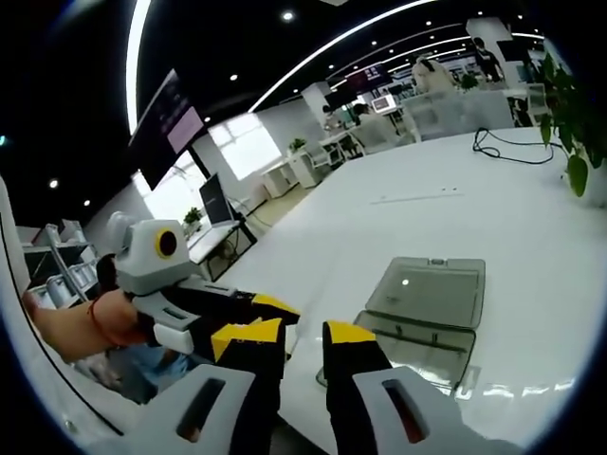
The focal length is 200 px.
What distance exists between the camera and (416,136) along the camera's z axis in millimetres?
1449

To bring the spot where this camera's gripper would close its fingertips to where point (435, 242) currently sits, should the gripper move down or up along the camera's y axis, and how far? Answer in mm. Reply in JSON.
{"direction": "up", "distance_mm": 42}

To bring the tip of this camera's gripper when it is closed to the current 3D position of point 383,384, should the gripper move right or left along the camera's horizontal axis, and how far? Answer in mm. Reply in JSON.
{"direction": "right", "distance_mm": 23}

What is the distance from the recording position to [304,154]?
3.740 m

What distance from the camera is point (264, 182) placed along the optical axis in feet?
16.578

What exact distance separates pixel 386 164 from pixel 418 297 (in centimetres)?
74.3

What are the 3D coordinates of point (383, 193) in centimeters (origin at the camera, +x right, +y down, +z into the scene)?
(25.5, -12.2, 60.3)

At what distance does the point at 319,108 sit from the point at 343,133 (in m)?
2.494

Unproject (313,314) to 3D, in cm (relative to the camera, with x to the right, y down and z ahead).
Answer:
(1.7, 15.3, 35.1)

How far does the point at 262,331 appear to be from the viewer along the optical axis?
0.274 ft

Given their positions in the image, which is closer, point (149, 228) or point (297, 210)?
point (149, 228)

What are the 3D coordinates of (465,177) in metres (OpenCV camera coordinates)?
(0.456, -0.154, 0.419)

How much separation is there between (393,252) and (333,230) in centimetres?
23.3

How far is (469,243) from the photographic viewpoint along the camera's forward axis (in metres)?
0.270

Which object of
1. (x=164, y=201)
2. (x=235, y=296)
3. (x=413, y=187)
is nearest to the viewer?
(x=235, y=296)

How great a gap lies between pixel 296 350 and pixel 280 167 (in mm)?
4683

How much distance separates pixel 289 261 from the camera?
0.564 metres

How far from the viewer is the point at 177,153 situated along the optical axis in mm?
718

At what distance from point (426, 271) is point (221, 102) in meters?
5.300

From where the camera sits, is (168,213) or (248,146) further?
(248,146)

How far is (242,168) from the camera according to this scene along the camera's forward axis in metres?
4.947

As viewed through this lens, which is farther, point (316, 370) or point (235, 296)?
point (316, 370)

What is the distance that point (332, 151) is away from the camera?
137.46 inches

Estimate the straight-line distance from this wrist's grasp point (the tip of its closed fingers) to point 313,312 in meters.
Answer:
0.246

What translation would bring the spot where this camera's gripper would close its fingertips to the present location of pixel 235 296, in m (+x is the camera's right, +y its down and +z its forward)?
(-0.070, 0.000, 0.052)

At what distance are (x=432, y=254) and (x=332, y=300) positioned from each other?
0.205m

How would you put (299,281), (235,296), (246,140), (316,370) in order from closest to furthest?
1. (235,296)
2. (316,370)
3. (299,281)
4. (246,140)
